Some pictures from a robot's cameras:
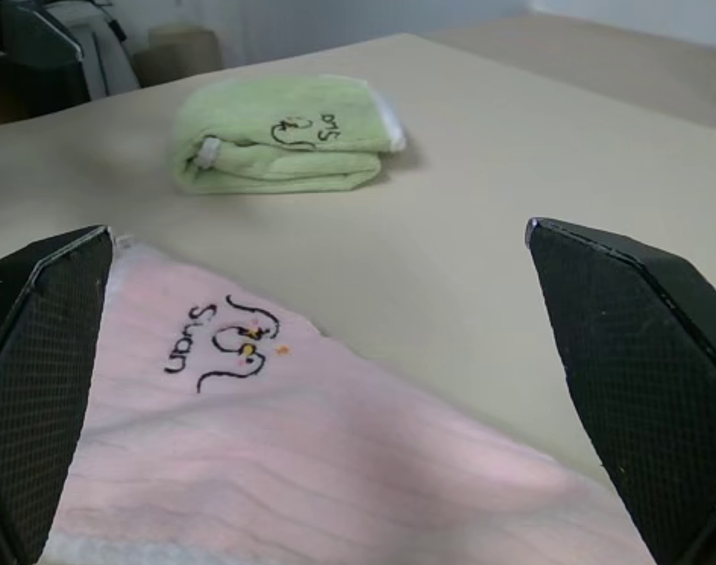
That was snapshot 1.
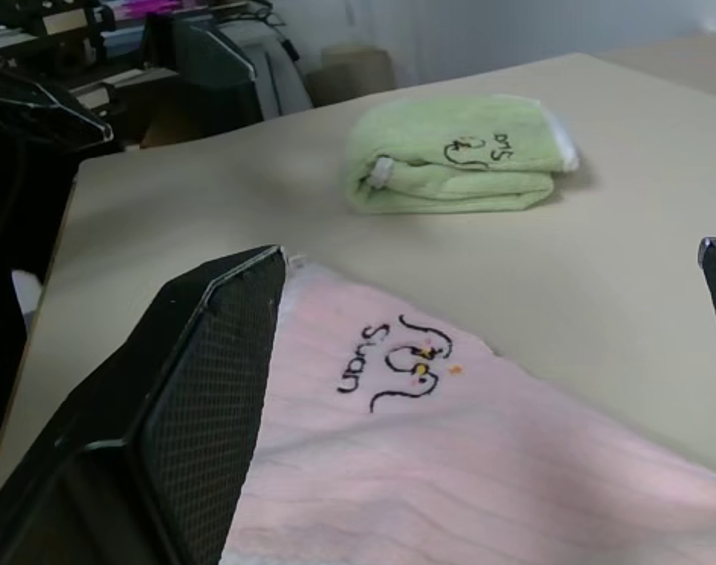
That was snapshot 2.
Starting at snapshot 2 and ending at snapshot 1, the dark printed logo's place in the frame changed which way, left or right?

left

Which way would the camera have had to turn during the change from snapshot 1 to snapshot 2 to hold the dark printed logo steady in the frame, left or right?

right

